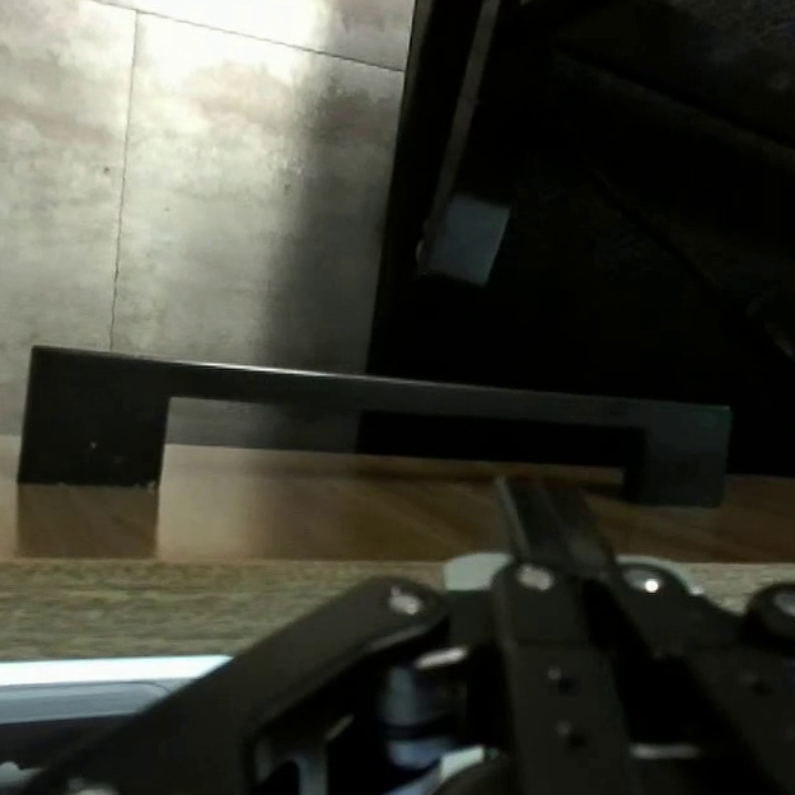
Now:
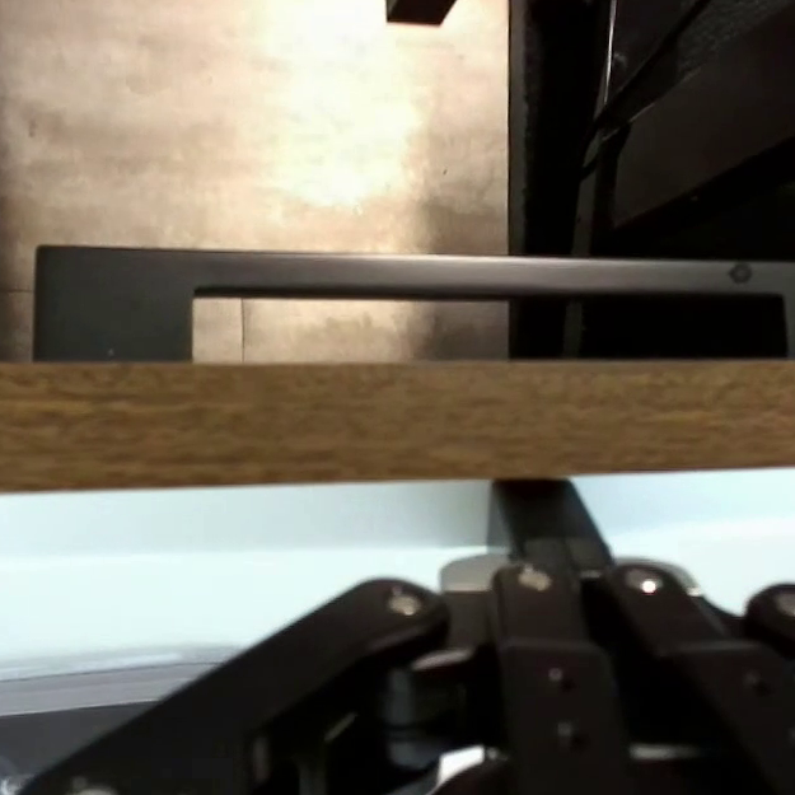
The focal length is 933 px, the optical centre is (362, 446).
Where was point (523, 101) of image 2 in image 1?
out of view
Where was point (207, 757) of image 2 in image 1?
on the gripper
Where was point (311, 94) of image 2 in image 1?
out of view
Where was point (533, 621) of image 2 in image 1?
on the gripper
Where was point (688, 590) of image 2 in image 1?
on the gripper
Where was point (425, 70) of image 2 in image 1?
out of view
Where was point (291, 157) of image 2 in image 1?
out of view
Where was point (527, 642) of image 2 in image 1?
on the gripper
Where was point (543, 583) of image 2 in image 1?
on the gripper
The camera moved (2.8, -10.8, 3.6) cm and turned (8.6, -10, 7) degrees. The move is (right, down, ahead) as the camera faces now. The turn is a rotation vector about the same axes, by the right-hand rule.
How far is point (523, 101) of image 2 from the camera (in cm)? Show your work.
Same point in image 1: out of view, so can't triangulate
Estimated depth ≈ 101.5 cm
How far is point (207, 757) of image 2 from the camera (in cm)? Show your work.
Same point in image 1: it moves with the camera, so can't triangulate
Estimated depth ≈ 9.2 cm
